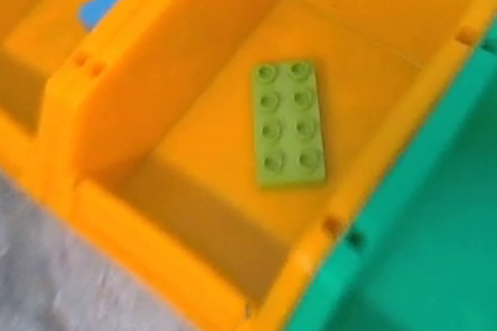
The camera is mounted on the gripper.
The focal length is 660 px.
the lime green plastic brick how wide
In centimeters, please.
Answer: 3.2 cm
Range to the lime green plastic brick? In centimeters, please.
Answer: 31.2 cm
